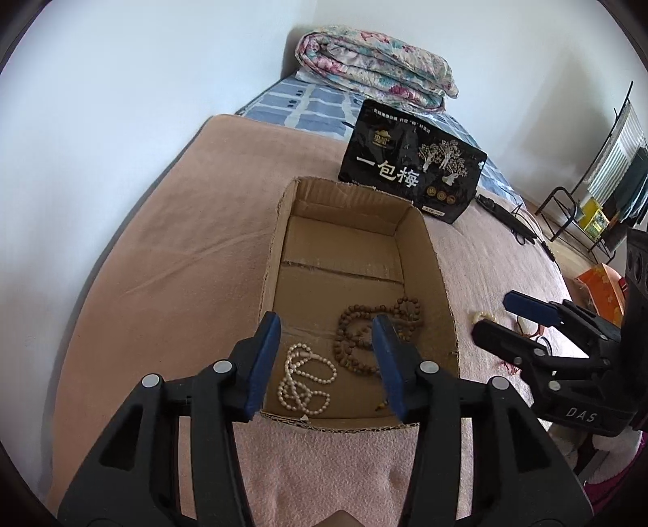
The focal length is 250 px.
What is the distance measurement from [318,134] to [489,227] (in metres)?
0.440

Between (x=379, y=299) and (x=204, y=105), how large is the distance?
1.590 feet

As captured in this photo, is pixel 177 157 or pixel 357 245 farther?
pixel 177 157

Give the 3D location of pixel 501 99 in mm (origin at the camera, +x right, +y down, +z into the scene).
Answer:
(1235, -1081, 1149)

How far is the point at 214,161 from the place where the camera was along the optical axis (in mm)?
373

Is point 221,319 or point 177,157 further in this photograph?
point 177,157

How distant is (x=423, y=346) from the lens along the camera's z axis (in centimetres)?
23.6

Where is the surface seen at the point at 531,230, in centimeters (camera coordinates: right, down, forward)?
(55.6, -6.7, 49.9)

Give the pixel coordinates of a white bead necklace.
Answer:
[289,371]

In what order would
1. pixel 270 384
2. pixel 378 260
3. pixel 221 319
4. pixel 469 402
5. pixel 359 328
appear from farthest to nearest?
pixel 378 260 > pixel 359 328 > pixel 221 319 > pixel 270 384 > pixel 469 402

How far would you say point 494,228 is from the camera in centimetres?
48.0

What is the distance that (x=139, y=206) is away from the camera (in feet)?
0.932

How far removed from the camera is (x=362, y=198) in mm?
315

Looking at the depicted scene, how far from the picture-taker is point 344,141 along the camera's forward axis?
52.0cm

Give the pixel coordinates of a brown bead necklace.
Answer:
(357, 333)

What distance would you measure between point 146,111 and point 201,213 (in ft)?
0.588

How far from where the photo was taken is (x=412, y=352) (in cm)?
8.6

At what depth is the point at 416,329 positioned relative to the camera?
25.5 cm

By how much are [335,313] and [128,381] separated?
0.745 ft

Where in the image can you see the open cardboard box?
(284, 227)
